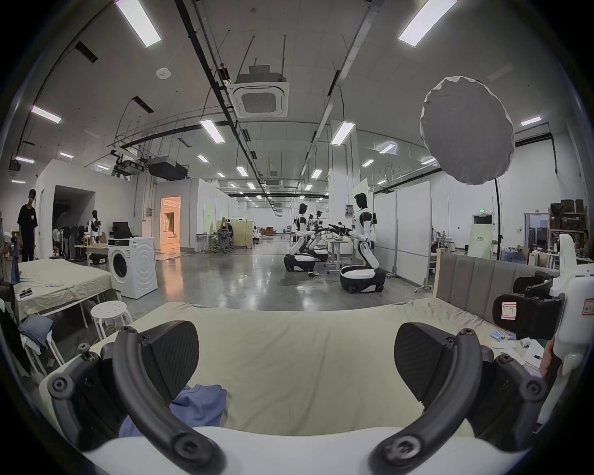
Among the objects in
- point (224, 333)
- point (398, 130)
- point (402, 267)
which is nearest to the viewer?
point (224, 333)

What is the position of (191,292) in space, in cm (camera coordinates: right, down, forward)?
(-168.9, 86.6, 238.3)

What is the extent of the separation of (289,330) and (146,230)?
7941mm

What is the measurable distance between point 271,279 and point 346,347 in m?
2.975

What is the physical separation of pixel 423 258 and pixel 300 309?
218.7cm

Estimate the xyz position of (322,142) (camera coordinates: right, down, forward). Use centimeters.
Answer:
(104.7, -405.0, 667.6)

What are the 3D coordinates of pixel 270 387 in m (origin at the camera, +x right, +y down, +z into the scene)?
(-0.085, 0.471, 0.420)

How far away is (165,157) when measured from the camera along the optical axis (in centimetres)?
467.6

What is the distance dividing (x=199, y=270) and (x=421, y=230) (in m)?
4.837

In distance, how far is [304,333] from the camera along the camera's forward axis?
0.770m

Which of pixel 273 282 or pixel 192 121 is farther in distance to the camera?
pixel 192 121

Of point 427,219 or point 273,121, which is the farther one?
point 273,121

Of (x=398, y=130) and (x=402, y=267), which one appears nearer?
(x=402, y=267)

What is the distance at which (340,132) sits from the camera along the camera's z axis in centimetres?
387.4

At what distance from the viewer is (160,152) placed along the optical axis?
5419 mm

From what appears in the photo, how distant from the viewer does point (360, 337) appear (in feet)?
2.317

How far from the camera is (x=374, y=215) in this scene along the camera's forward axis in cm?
257.5

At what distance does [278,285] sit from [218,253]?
4489 millimetres

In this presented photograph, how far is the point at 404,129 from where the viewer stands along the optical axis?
5371 millimetres

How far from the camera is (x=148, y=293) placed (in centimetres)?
199.4

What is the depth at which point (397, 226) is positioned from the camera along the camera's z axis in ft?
10.748

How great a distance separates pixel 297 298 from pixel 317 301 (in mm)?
304

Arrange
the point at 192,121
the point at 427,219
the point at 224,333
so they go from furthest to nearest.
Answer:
the point at 192,121, the point at 427,219, the point at 224,333
